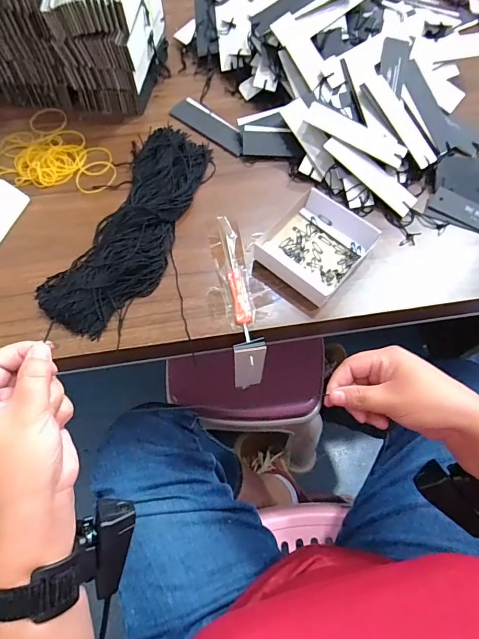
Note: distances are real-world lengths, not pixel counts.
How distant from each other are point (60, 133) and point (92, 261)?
233 millimetres

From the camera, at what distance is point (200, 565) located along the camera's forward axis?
460mm

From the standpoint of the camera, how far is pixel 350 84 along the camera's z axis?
1.602 feet

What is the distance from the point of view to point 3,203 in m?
0.464

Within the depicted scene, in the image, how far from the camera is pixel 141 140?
511 mm

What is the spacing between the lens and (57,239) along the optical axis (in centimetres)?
46.0

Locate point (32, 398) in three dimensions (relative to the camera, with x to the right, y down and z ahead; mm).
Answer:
(-140, 53, 265)

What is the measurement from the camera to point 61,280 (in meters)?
0.421

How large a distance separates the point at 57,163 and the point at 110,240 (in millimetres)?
157

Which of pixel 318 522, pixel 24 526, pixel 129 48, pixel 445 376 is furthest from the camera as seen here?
pixel 318 522

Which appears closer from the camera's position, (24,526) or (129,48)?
(24,526)

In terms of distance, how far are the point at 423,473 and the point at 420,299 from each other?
18.1cm

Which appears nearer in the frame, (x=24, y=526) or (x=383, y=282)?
(x=24, y=526)

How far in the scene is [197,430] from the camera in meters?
0.574

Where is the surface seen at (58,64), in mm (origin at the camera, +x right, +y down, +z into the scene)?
(-226, -318, 491)

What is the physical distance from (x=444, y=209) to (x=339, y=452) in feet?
2.589

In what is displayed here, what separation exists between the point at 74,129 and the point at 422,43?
48.0 centimetres

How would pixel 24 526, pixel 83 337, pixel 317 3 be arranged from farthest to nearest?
pixel 317 3
pixel 83 337
pixel 24 526

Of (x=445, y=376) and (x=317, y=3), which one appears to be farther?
(x=317, y=3)

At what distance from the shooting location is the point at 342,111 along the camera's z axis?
1.596 feet

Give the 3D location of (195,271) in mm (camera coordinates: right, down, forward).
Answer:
(-49, -54, 441)

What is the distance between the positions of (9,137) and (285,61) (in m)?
0.379

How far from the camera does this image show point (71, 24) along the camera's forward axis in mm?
432
